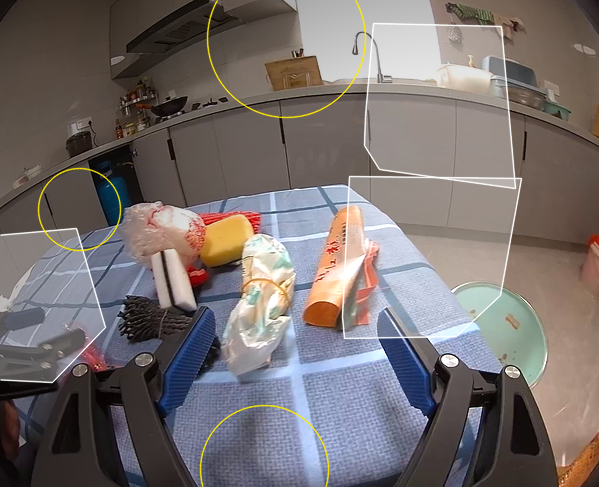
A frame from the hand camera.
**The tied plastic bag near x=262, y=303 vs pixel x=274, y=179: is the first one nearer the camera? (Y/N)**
Y

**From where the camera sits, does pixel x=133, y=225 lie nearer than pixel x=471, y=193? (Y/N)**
Y

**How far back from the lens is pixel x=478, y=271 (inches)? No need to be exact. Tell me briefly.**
That's 37 in.

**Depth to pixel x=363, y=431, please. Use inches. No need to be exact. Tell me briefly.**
It's roughly 5 in from the lens.

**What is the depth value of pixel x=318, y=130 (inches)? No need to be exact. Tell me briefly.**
Looks like 44 in.

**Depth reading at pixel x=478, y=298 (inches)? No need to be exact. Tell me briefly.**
It's 14 in away.

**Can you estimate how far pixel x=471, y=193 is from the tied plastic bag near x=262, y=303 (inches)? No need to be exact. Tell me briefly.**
Estimated: 49 in.

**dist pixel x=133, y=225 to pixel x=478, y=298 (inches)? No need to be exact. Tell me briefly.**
21 in or so.

